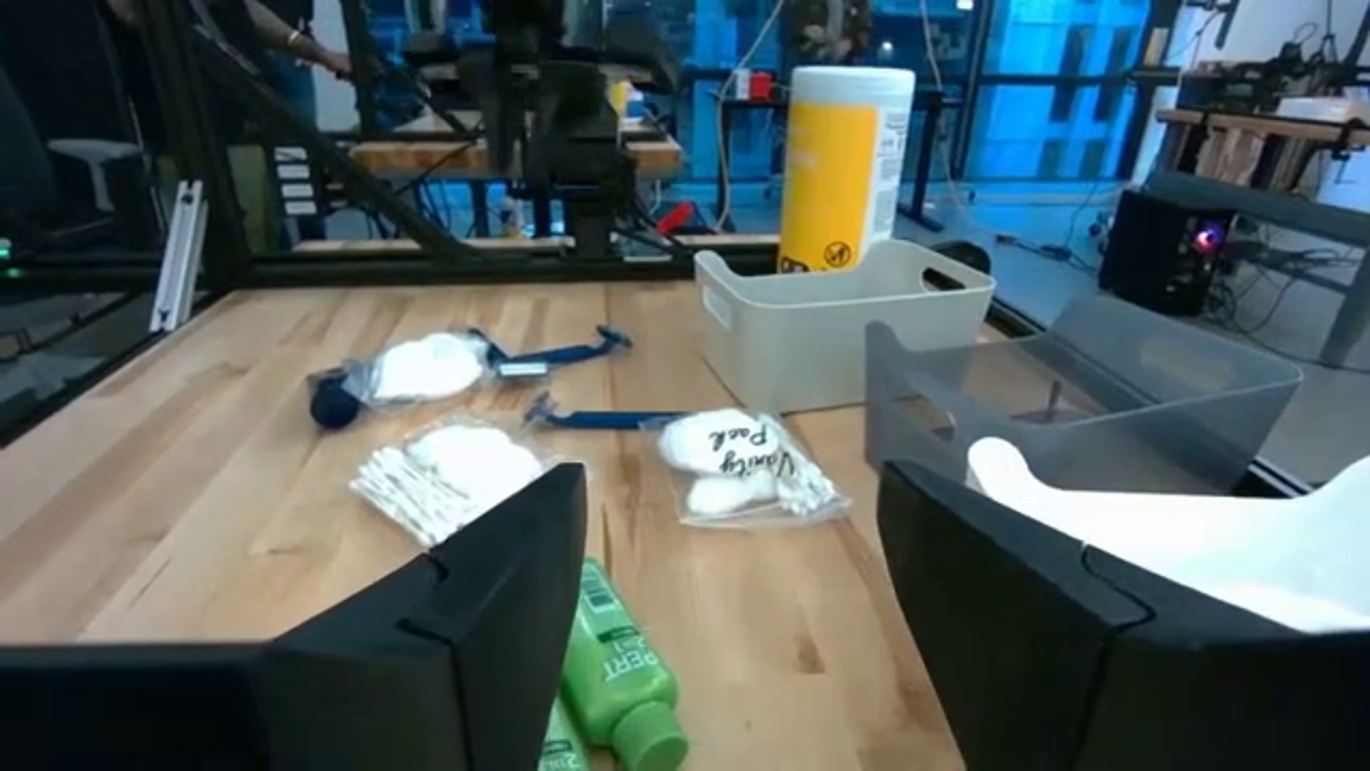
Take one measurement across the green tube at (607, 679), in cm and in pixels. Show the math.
Real size ≈ 3.4 cm
Edge pixels: (569, 705), (651, 651)
Apparent size = √((651 - 569)² + (705 - 651)²) = 98 px
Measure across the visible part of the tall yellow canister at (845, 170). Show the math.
Real size ≈ 10.1 cm
Edge pixels: (787, 166), (900, 174)
Apparent size = √((900 - 787)² + (174 - 166)²) = 113 px
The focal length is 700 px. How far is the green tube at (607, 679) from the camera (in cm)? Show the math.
Distance = focal length · real size / apparent size = 700 · 3.4 / 98 = 24.3 cm
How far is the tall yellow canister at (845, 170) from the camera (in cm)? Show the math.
Distance = focal length · real size / apparent size = 700 · 10.1 / 113 = 62.6 cm
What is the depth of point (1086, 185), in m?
4.888
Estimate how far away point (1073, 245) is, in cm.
425.6
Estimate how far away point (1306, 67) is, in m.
3.327
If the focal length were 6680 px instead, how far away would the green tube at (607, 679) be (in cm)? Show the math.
Distance = focal length · real size / apparent size = 6680 · 3.4 / 98 = 231.8 cm
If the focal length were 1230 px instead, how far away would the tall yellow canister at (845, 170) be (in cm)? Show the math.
Distance = focal length · real size / apparent size = 1230 · 10.1 / 113 = 109.9 cm
